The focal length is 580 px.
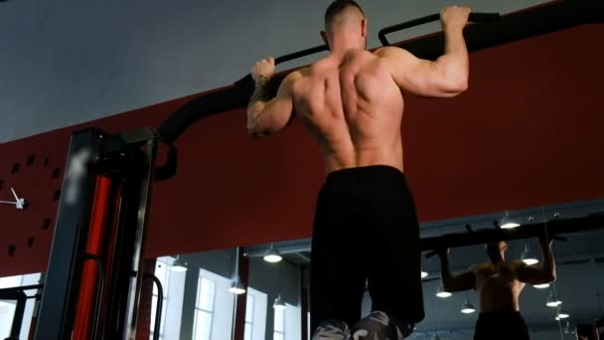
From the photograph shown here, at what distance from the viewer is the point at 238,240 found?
3.49 metres

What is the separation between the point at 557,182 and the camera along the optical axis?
9.02ft

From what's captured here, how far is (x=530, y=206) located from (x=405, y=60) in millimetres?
1288

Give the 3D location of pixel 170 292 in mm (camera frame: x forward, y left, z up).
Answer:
(3852, 867, -808)

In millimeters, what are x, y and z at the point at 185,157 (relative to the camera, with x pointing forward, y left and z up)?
(3885, 776, 83)

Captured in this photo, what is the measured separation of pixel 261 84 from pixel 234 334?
5.62ft

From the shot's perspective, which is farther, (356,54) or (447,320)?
(447,320)

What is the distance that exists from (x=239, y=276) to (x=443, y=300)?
1309 millimetres

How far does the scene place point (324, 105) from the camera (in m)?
1.93

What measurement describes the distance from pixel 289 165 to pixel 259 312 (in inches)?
34.2

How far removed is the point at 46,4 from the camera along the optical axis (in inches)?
204

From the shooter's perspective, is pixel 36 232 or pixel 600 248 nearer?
pixel 600 248

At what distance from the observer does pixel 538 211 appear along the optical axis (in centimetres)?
280

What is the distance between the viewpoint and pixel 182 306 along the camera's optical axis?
3.86m

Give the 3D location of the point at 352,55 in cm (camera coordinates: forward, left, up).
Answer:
(199, -17, 39)

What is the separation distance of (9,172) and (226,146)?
184 centimetres

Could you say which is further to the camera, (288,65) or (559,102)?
(288,65)

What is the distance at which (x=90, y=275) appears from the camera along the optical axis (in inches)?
97.3

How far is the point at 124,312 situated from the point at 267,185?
1254mm

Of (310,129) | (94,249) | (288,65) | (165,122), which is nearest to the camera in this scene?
(310,129)

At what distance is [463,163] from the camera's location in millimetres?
2986

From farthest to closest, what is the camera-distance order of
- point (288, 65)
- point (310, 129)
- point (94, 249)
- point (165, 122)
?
point (288, 65) → point (165, 122) → point (94, 249) → point (310, 129)

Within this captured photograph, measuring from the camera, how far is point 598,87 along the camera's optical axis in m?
2.79
